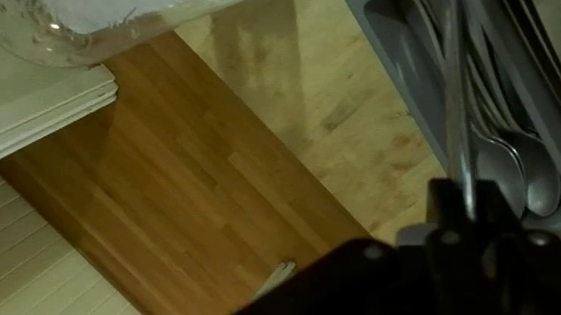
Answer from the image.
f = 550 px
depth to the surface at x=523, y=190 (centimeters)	33.4
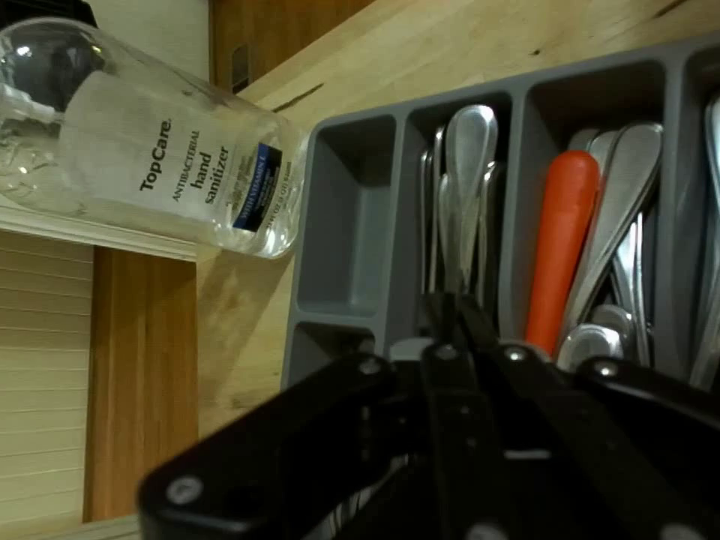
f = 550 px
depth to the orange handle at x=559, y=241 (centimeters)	24.9
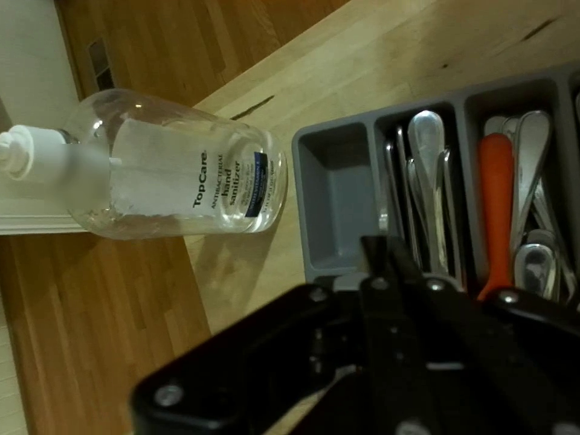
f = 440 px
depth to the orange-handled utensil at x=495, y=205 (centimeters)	30.7
